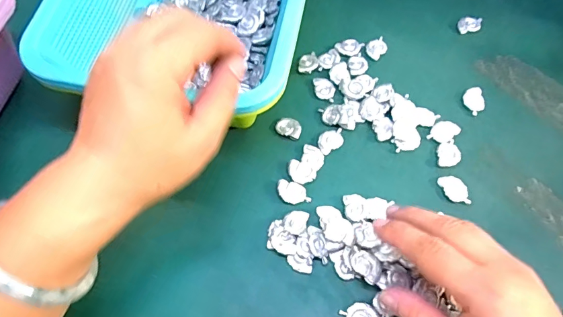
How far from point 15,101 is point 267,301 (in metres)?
0.292

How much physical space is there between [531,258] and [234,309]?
22.8 centimetres

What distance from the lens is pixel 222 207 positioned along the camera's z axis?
0.312 meters

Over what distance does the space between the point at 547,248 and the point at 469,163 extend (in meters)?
0.085

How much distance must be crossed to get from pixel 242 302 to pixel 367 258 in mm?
97

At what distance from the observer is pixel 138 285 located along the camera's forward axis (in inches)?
11.45

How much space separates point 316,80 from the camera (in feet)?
1.212

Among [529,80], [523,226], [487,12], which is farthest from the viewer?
[487,12]

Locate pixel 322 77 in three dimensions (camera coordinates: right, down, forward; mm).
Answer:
(38, -76, 372)

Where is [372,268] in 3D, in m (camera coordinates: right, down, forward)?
(0.065, 0.078, 0.279)

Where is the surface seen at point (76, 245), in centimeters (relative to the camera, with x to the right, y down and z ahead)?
(-10.2, 4.3, 19.6)

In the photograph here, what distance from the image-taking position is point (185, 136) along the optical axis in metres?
0.198

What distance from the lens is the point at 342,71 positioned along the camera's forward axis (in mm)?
372

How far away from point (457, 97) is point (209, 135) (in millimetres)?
256

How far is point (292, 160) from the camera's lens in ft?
1.084

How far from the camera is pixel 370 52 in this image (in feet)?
1.266

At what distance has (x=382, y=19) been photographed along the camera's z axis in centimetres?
41.4

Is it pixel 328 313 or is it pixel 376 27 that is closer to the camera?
pixel 328 313

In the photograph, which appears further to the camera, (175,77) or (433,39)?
(433,39)

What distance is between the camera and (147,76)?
0.182 meters

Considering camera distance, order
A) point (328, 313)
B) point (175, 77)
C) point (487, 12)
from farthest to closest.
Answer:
point (487, 12), point (328, 313), point (175, 77)

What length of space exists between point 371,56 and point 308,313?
0.244m
